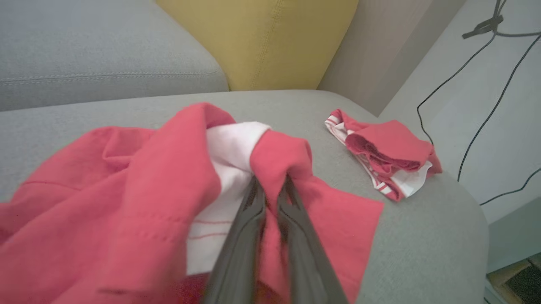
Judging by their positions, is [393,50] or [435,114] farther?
[435,114]

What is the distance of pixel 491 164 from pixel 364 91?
0.478 m

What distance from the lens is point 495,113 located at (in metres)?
0.597

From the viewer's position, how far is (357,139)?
31.2cm

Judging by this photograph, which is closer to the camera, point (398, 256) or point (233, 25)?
point (398, 256)

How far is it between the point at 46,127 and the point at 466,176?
1.024 meters

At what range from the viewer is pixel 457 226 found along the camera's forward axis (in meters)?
0.315

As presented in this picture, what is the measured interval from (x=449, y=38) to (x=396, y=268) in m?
0.786

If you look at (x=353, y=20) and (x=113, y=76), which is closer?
(x=113, y=76)

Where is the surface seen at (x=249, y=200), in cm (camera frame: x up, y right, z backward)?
(-1.6, -0.9, -8.4)

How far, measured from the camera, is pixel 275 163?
9.0 centimetres

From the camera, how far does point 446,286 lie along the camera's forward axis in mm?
226

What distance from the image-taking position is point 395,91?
2.457 ft

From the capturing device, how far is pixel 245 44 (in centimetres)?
50.1

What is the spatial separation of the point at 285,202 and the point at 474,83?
0.862 metres

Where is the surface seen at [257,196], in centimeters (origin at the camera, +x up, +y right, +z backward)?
(-1.4, -0.6, -8.5)

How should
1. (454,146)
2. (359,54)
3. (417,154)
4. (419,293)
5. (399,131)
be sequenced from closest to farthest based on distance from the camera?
(419,293)
(417,154)
(399,131)
(359,54)
(454,146)

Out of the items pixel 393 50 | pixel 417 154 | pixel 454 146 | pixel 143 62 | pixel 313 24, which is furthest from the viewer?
pixel 454 146

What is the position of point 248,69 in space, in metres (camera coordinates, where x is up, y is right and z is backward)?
(0.236, -0.058, -0.529)

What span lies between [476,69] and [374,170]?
2.123 feet

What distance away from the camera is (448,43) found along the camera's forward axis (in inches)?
24.86

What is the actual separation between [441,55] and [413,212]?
0.661 m

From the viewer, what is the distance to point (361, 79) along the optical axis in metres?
0.623
